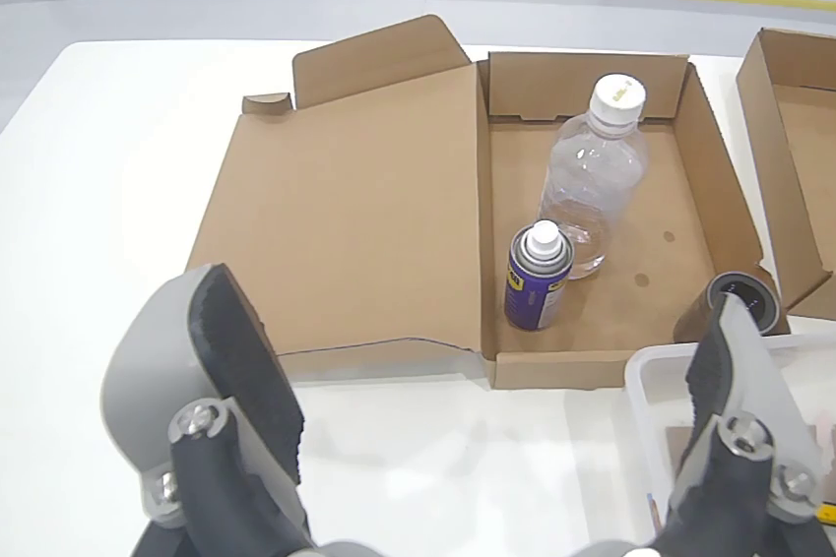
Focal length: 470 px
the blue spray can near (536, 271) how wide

4.1 centimeters

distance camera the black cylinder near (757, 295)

33.6 centimeters

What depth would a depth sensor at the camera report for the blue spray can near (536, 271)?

31.6 centimeters

